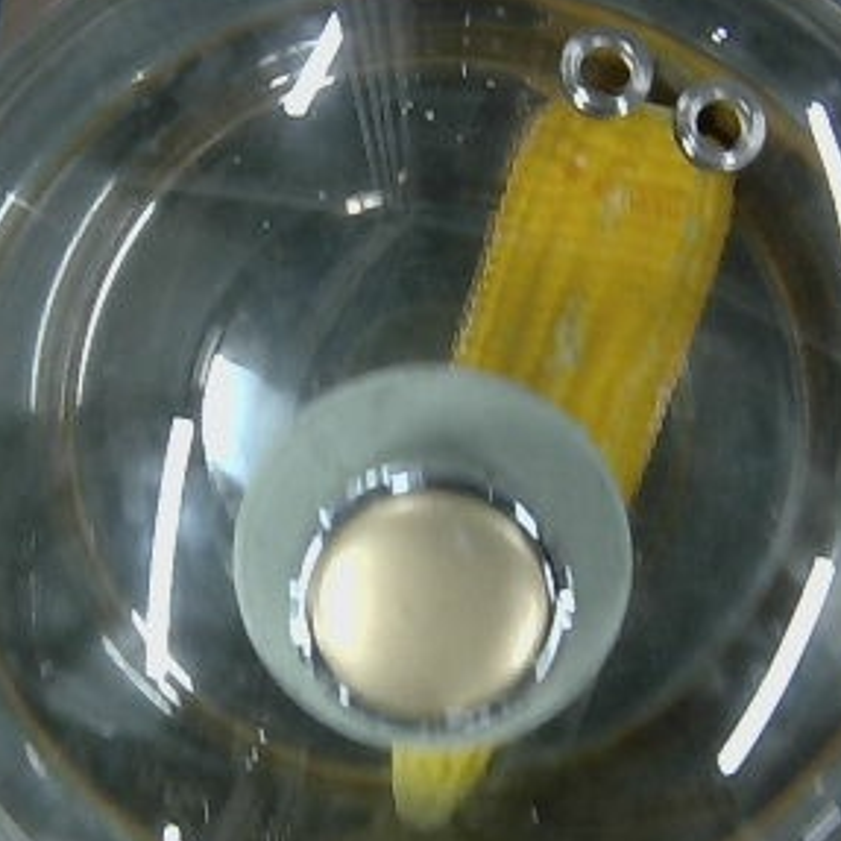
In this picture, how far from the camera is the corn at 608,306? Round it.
around 30 cm
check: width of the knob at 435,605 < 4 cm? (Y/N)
N
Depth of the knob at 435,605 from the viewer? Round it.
around 21 cm
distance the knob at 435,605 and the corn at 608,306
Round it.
around 12 cm
